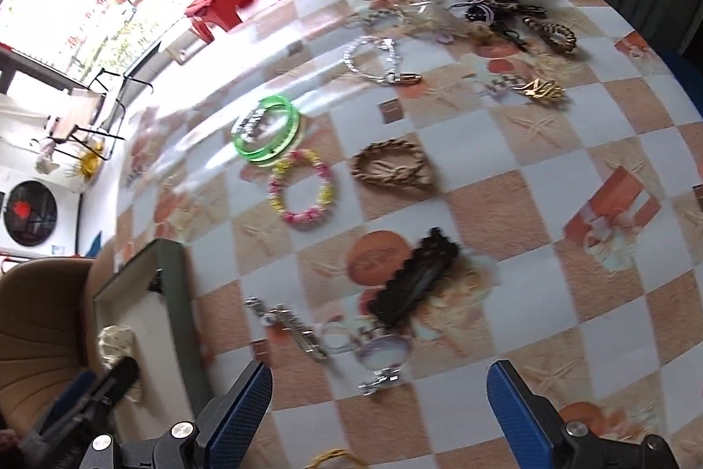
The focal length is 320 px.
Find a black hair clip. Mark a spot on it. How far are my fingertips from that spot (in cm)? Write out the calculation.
Where the fingertips would meet: pixel (381, 368), depth: about 12.9 cm
Black hair clip: pixel (433, 257), depth: about 22.2 cm
Ahead = object depth - fingertip depth = 22.2 - 12.9 = 9.3 cm
Right of the fingertips: about 3.8 cm
Down from the fingertips: about -5.4 cm
Total distance = sqrt(ahead^2 + right^2 + down^2) = sqrt(9.3^2 + 3.8^2 + (-5.4)^2) = 11.4 cm
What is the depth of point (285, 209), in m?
0.271
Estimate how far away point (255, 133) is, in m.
0.294
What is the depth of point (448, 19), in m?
0.228
